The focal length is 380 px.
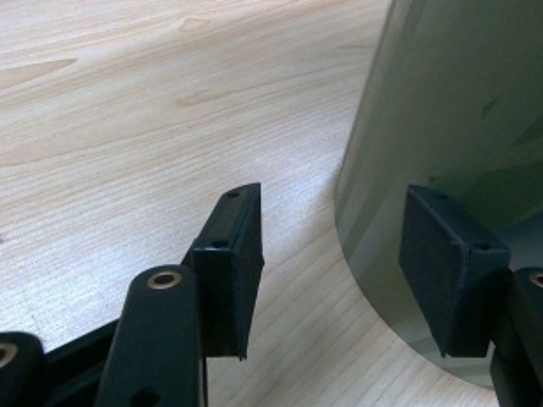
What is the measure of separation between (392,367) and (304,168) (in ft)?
0.34

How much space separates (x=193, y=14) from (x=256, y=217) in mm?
200

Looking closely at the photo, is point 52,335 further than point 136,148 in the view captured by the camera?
No

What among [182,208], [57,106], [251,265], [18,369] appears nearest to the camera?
[18,369]

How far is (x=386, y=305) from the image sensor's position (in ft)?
0.52

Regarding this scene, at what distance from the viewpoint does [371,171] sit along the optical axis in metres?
0.14

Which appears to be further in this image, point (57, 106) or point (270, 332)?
point (57, 106)

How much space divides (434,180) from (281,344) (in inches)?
3.70

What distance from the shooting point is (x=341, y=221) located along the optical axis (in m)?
0.17

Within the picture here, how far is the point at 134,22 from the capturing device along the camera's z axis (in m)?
0.24

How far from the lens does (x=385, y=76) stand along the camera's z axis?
11.5 centimetres

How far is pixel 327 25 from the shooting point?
0.26 metres

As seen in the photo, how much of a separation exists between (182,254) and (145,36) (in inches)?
5.66

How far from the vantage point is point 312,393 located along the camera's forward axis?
0.15 meters

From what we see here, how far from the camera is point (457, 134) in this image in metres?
0.10

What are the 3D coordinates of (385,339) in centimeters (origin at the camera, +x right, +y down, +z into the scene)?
(4.8, 5.8, 15.9)

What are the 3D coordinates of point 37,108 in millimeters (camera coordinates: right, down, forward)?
(-116, -48, 199)

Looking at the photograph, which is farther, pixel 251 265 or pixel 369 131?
pixel 369 131

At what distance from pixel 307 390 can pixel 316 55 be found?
19.5 centimetres

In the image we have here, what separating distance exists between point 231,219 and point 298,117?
0.14 meters

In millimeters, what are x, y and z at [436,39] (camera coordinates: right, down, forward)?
(43, -42, 96)

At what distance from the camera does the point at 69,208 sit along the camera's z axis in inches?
6.86

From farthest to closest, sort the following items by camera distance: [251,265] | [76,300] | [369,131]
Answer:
1. [76,300]
2. [369,131]
3. [251,265]
